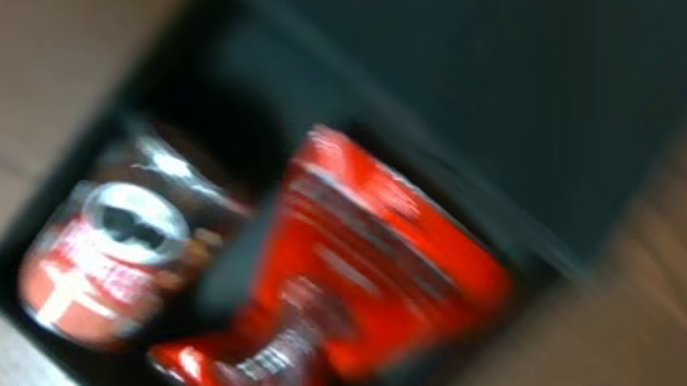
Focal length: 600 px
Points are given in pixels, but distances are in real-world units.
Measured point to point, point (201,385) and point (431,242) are 13.3 centimetres apart.
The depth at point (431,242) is 30.4 centimetres.
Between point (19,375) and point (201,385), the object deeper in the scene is point (19,375).
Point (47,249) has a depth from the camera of 26.6 centimetres.
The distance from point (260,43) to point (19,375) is 24.5 centimetres.
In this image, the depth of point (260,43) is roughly 31.2 centimetres.
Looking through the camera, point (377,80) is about 23.7 centimetres away.
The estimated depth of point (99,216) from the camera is 26.1 centimetres.
